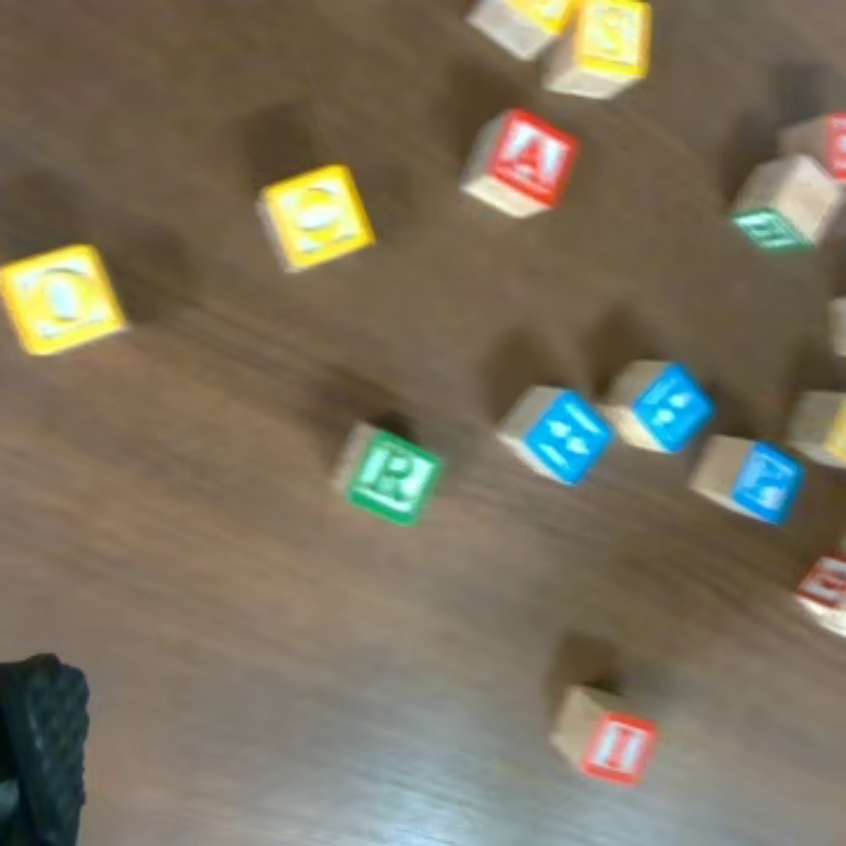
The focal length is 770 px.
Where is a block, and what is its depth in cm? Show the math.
Location: (52, 285)
Edge pixels: (10, 316), (108, 282)
Apparent size = √((108 - 10)² + (316 - 282)²) = 104 px
Actual size ≈ 3.3 cm
Distance from the camera = focal length · actual size / apparent size = 770 · 3.3 / 104 = 24.4 cm
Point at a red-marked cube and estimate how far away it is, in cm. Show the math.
Location: (842, 137)
Edge pixels: (833, 113), (833, 177)
Apparent size = 177 - 113 = 64 px
Actual size ≈ 2.9 cm
Distance from the camera = focal length · actual size / apparent size = 770 · 2.9 / 64 = 34.9 cm
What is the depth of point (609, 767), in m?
0.34
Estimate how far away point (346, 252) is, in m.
0.28
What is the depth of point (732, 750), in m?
0.40
